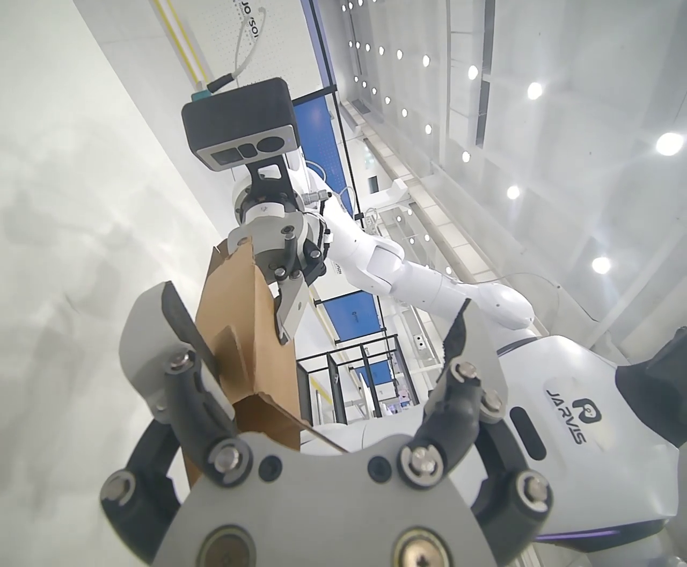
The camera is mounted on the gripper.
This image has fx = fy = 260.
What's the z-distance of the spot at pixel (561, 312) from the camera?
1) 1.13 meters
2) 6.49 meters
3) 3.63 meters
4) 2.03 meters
3
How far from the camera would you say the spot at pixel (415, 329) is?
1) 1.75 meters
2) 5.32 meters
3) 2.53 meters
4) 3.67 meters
2
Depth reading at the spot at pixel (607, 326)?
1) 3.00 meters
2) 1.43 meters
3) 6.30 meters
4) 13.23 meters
1
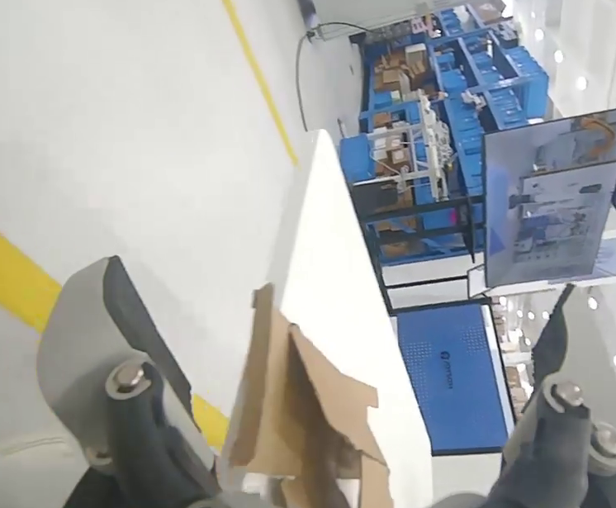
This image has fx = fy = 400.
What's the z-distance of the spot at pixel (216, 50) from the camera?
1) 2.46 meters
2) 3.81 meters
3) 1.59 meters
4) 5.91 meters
3
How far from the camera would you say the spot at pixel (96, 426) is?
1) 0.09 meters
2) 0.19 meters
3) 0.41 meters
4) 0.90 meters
1
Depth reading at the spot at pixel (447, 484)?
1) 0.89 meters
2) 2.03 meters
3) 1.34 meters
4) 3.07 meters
4
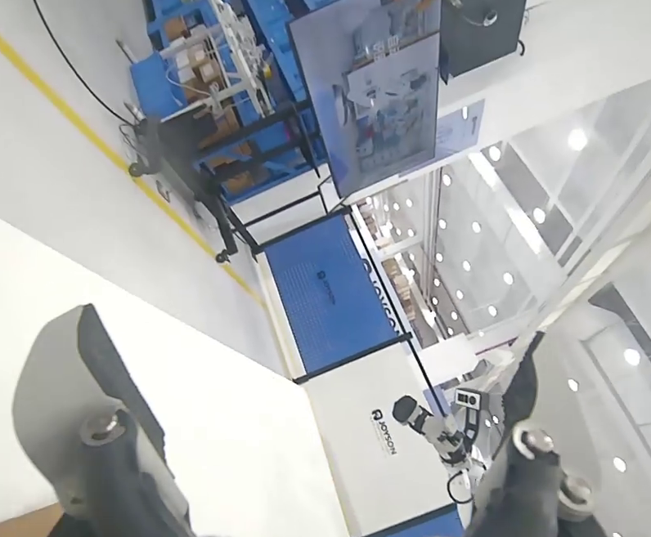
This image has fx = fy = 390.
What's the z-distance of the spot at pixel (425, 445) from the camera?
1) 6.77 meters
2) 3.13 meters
2
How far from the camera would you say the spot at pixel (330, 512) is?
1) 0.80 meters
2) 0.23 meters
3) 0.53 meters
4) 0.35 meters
1
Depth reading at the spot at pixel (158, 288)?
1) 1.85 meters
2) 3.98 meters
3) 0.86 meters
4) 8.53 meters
1
